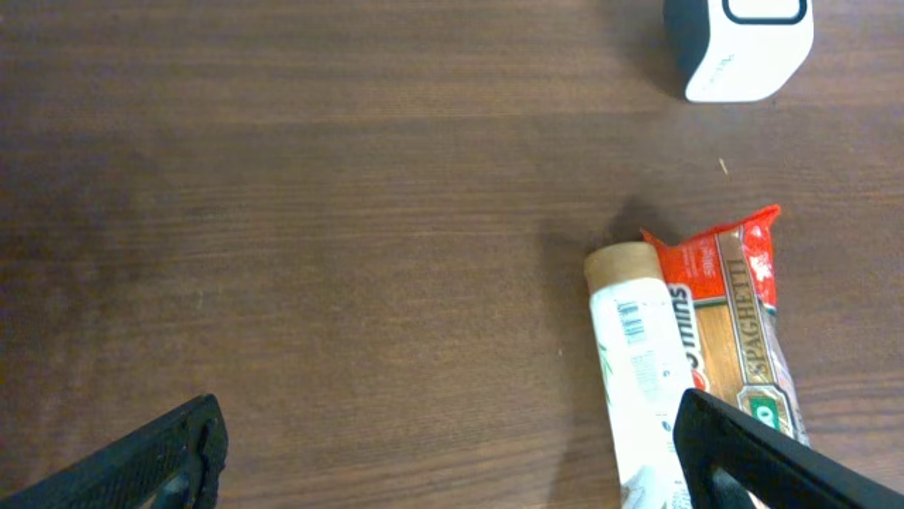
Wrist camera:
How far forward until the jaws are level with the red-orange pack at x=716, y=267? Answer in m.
0.190 m
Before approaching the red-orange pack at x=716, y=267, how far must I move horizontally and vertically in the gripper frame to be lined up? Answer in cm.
16.9 cm right and 6.4 cm down
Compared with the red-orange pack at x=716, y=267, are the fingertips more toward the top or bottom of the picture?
bottom
